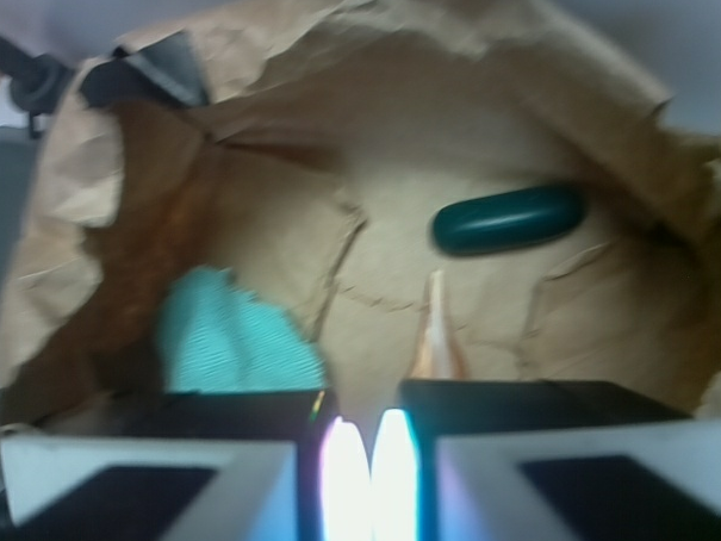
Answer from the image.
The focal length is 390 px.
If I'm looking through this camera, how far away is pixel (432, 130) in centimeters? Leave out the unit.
19.1
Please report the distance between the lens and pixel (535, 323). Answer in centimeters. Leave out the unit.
18.2
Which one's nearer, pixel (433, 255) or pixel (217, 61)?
pixel (217, 61)
